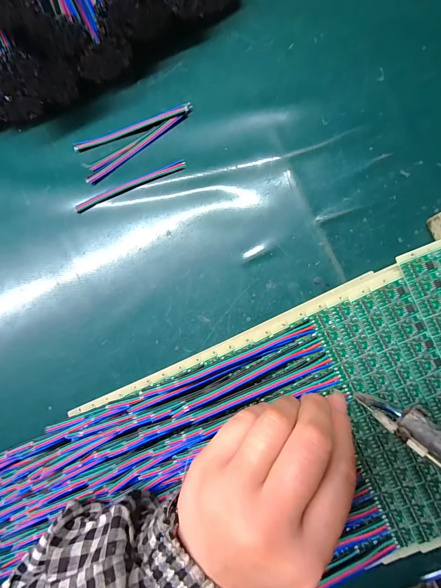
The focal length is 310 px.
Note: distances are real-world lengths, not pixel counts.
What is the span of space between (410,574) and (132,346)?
269 mm

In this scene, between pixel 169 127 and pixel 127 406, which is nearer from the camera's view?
pixel 127 406

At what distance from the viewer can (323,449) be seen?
14.0 centimetres

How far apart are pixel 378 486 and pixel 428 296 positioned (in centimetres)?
12.4

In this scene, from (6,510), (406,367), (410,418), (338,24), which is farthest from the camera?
(338,24)

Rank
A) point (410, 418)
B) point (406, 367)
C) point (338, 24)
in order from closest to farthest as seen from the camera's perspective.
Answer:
point (410, 418) < point (406, 367) < point (338, 24)

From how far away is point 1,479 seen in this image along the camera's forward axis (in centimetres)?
23.0

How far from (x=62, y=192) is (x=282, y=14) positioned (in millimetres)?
233

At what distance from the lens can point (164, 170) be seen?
0.251 meters

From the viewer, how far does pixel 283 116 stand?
0.814 ft

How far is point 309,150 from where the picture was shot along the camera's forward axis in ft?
0.802

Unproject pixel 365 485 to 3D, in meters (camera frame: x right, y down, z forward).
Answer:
(0.093, 0.122, 0.196)

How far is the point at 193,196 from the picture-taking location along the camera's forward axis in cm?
24.9

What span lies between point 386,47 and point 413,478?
0.317m

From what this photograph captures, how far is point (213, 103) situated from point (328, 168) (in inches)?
4.25

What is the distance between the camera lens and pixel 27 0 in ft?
0.595

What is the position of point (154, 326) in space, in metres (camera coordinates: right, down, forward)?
(-0.053, 0.026, 0.245)

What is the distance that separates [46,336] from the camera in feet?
0.818

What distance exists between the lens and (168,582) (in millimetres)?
154

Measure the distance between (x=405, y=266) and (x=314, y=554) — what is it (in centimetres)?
15.9

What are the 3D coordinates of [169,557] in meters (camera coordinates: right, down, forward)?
(-0.026, 0.134, 0.156)

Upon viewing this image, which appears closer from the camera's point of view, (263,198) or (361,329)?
(361,329)

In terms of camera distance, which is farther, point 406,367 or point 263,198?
point 263,198
